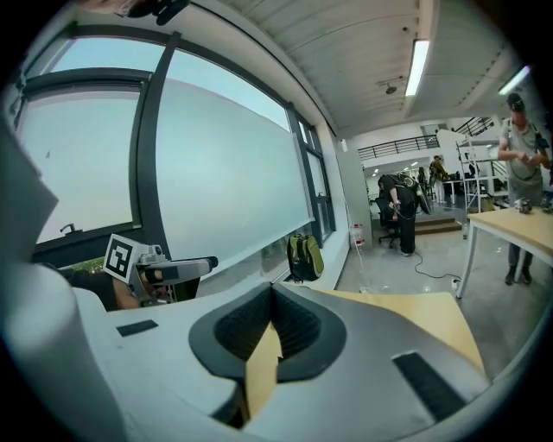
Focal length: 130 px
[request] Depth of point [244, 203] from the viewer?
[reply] Looks like 0.88 metres.
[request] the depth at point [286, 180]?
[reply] 1.35 metres, roughly.
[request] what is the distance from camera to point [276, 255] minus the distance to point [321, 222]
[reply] Something like -0.88 metres.
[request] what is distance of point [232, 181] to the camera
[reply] I'd say 0.82 metres.
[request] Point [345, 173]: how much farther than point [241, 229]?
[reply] By about 1.29 metres.
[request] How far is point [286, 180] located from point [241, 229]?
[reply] It comes to 0.78 metres.
